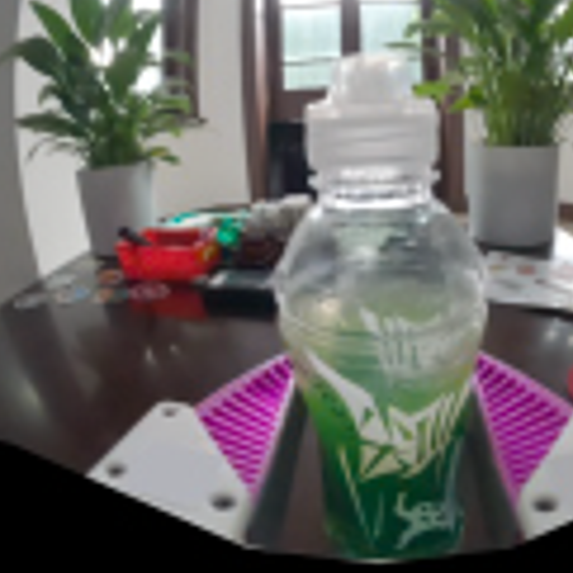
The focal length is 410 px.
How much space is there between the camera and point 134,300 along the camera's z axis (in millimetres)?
536

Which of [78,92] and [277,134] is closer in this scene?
[78,92]

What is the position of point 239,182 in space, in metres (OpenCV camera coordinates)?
(-0.462, -0.947, 3.783)

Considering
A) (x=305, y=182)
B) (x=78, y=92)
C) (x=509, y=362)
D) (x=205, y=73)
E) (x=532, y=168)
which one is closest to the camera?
(x=509, y=362)

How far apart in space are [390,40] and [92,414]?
3779 millimetres

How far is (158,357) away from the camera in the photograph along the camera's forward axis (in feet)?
1.328

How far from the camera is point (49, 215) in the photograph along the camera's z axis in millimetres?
1525

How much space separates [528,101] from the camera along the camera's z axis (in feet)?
1.577

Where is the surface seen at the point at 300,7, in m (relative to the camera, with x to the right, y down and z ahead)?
(0.018, -2.524, 3.189)

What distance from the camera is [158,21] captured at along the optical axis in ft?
1.888

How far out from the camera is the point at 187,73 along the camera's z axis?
11.026 feet

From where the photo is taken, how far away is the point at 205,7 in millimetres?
3118

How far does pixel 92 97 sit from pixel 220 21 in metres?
3.254

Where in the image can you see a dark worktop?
[40, 362]

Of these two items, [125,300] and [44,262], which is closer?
[125,300]

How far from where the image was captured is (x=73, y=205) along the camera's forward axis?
165.2 centimetres

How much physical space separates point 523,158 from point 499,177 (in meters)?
0.047

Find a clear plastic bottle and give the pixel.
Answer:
(376, 324)

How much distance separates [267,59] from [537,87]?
3.527 metres
